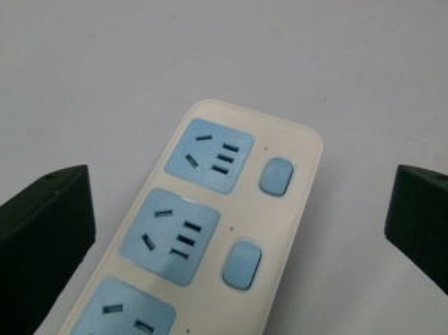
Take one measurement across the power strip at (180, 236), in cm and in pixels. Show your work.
Real size: about 7.0 cm
Edges: (125, 218), (282, 271)
Apparent size = sqrt((282 - 125)^2 + (271 - 218)^2) = 166 px
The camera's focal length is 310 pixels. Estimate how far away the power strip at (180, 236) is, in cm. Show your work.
Distance from the camera = focal length * real size / apparent size = 310 * 7.0 / 166 = 13.1 cm
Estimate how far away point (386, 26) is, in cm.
21.9
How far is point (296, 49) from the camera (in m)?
0.215
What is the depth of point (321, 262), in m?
0.151
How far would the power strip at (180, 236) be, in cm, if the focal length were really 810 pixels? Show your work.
Distance from the camera = focal length * real size / apparent size = 810 * 7.0 / 166 = 34.2 cm
